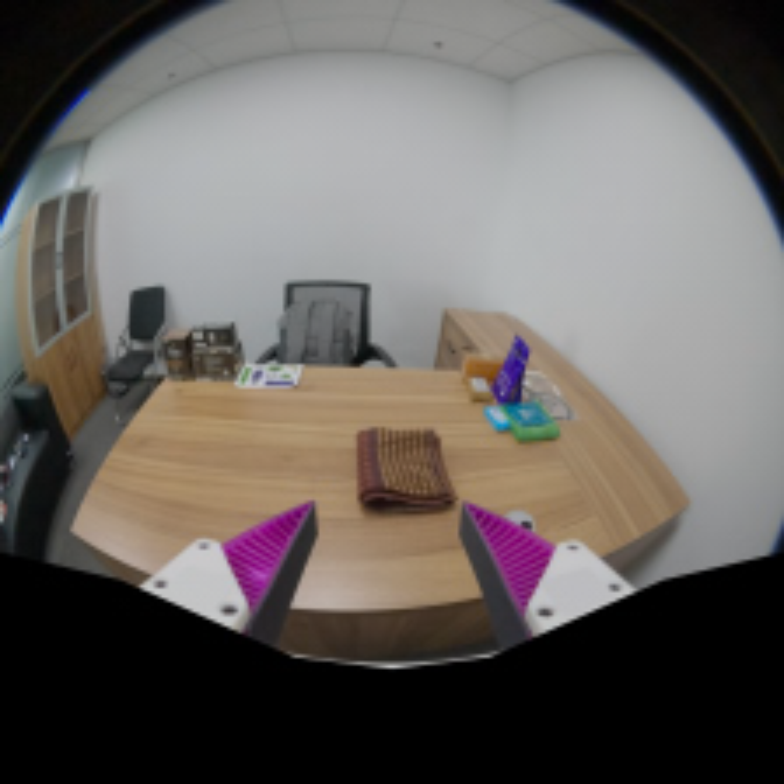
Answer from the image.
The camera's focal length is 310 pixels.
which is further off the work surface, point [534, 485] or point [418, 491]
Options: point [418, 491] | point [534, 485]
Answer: point [418, 491]
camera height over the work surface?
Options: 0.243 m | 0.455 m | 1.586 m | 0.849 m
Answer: 0.455 m
